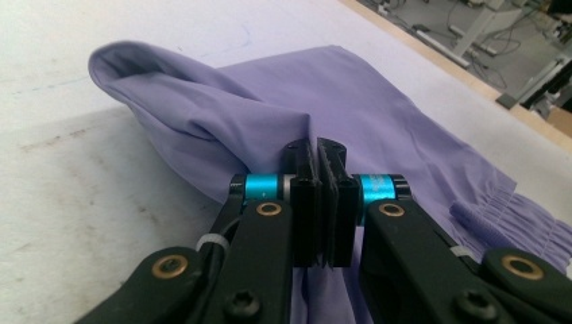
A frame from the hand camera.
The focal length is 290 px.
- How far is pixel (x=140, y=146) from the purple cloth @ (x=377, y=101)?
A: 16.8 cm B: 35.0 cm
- A
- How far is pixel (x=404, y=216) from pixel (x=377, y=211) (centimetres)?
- 0.6 cm
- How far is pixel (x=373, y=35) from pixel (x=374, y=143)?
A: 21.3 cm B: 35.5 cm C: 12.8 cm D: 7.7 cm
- A
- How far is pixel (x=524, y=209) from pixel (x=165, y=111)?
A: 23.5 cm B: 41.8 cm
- A
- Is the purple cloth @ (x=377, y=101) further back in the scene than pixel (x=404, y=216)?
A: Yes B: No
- A
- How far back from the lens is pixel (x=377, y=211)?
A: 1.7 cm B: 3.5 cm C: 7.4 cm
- C
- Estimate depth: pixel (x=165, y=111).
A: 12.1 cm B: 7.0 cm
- A
